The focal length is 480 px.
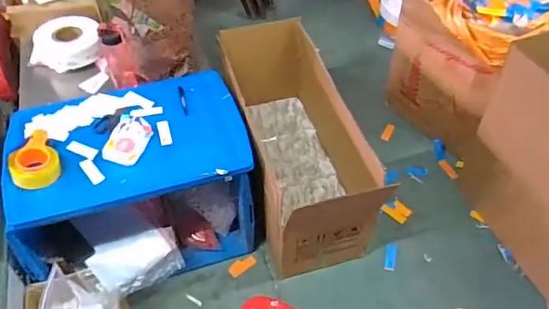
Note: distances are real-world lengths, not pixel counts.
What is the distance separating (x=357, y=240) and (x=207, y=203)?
499 millimetres

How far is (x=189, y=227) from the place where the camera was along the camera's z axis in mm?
1589

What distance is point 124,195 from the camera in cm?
125.4

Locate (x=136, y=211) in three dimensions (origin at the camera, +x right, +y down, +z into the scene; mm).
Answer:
(-421, 175, 1462)

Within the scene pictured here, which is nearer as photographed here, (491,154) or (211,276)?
(211,276)

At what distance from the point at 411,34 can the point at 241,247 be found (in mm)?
1030

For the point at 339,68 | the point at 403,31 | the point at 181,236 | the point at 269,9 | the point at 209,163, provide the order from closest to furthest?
the point at 209,163 → the point at 181,236 → the point at 403,31 → the point at 339,68 → the point at 269,9

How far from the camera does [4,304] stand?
119.0 cm

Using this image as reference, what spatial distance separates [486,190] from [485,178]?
4.5 centimetres

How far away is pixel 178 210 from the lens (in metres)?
1.605

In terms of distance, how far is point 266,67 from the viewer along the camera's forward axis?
198.6 centimetres

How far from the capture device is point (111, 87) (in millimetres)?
1568

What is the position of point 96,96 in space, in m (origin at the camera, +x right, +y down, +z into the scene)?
(-0.542, -0.177, 1.456)

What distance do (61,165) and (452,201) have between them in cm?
142.7

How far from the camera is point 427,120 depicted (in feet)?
6.408

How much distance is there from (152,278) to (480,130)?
48.07 inches

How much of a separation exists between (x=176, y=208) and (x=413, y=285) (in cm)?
80.3

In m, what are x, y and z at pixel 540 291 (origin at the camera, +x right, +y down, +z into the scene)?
(0.892, 0.458, 1.602)

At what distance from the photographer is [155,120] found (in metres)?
1.435

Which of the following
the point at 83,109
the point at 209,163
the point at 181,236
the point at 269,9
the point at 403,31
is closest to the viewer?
the point at 209,163

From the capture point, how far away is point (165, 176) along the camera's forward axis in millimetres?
1286

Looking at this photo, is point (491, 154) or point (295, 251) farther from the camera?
point (491, 154)

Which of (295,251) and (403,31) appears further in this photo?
(403,31)
